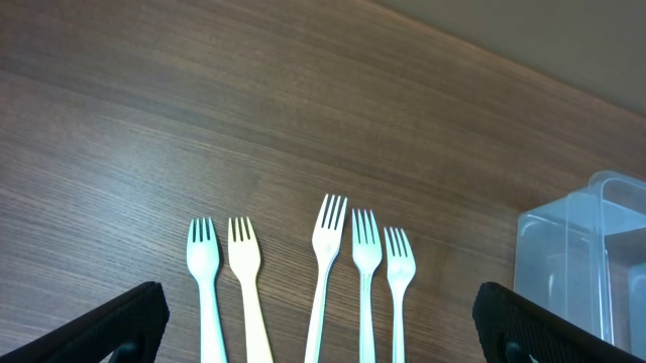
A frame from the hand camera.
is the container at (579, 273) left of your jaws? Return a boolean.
False

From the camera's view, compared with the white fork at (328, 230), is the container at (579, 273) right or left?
Right

